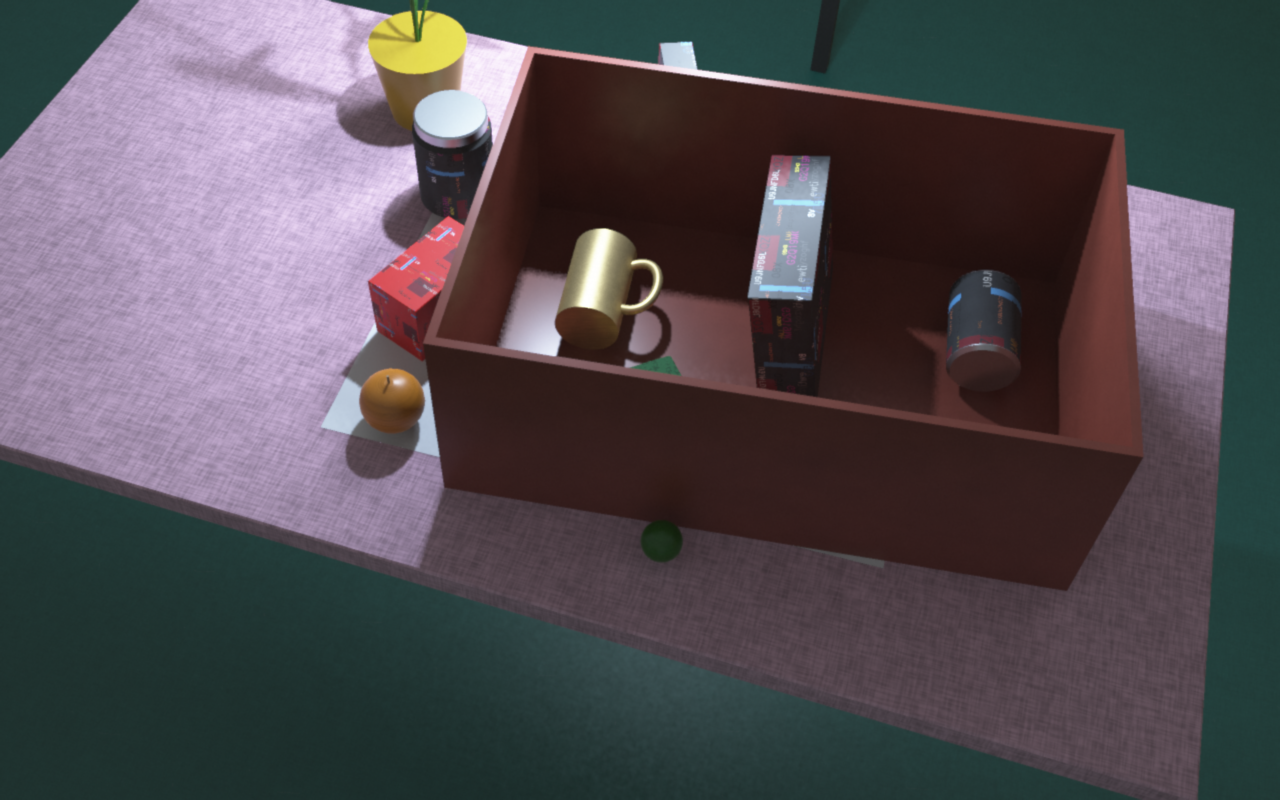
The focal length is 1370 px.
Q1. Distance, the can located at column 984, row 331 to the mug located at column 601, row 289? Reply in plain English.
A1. The distance of the can located at column 984, row 331 from the mug located at column 601, row 289 is about 1.3 feet.

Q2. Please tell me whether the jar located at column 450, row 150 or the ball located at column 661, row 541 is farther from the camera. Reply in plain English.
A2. Between the jar located at column 450, row 150 and the ball located at column 661, row 541, the one lying at greater depth is the jar.

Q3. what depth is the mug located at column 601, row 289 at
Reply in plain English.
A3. In this image, the depth of the mug located at column 601, row 289 is roughly 4.6 feet.

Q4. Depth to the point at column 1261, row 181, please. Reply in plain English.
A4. The depth of the point at column 1261, row 181 is 9.6 feet.

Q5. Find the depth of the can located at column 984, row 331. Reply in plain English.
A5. Judging by eye, the can located at column 984, row 331 is 4.5 feet from the camera.

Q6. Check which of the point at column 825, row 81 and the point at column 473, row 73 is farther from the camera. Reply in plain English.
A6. Of the point at column 825, row 81 and the point at column 473, row 73, the one with the larger depth is the point at column 825, row 81.

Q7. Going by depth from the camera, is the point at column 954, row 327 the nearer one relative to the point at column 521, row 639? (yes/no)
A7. yes

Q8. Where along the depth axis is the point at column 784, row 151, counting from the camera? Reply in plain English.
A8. The camera sees the point at column 784, row 151 at a depth of 4.7 feet.

